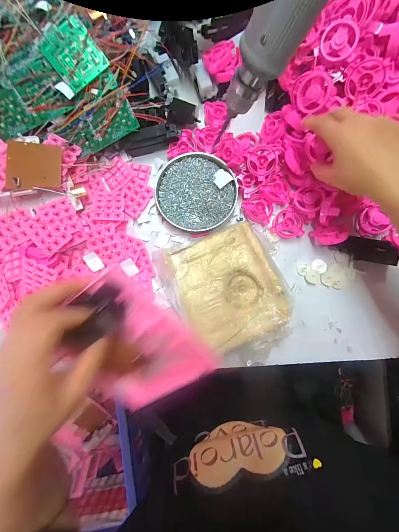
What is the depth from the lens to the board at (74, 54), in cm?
33.6
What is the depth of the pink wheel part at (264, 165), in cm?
37.2
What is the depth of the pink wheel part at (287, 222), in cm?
38.3
